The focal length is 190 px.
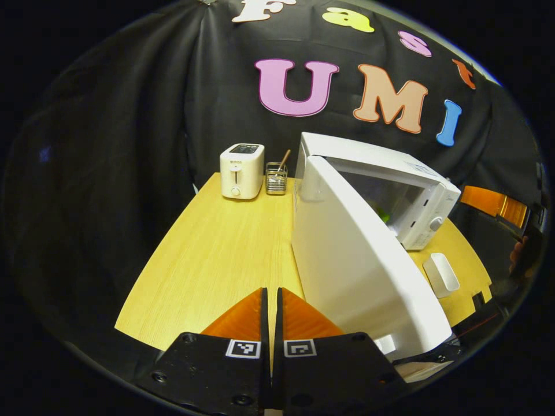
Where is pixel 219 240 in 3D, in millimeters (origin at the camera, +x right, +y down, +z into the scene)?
(-142, 90, 436)

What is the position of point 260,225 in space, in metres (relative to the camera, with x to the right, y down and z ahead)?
(-0.047, 0.055, 0.505)

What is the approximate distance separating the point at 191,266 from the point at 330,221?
0.311m

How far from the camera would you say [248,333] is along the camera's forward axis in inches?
3.01

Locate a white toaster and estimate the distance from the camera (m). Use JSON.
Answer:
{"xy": [242, 171], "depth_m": 0.549}

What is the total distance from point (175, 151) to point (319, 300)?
77.2cm

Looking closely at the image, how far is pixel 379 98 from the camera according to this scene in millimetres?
527

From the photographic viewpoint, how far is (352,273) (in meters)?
0.154

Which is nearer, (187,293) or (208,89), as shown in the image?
(187,293)

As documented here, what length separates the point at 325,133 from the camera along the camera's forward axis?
0.691 meters

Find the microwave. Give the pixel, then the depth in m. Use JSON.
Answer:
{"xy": [376, 168], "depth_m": 0.325}

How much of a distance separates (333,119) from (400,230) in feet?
1.735

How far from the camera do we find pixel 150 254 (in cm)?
59.6

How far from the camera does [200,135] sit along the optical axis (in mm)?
688

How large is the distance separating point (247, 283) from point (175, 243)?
0.217m

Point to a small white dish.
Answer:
[440,274]

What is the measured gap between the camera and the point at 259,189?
65.9cm

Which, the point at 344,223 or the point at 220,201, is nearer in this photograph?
the point at 344,223

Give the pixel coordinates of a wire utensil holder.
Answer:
[276,179]

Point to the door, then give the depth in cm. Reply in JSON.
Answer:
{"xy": [359, 272], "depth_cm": 14.2}

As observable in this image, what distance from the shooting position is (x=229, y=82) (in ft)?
1.876
